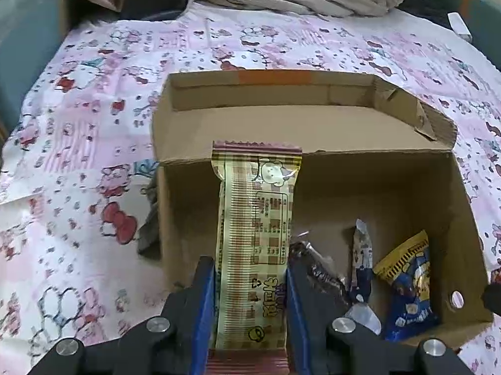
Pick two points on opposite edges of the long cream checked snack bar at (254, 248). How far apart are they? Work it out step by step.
True size ≈ 2.8 cm
Opposite edges: (216, 245), (288, 251)
Size in the image = √((288 - 216)² + (251 - 245)²) = 72 px
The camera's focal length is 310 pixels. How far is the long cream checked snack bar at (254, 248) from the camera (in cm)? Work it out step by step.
Depth = focal length × true size / size in the image = 310 × 2.8 / 72 = 12.1 cm
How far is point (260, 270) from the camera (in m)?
0.112
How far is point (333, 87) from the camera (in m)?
0.395
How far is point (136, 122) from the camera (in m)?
0.437
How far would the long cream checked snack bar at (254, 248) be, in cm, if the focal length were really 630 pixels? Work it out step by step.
Depth = focal length × true size / size in the image = 630 × 2.8 / 72 = 24.5 cm
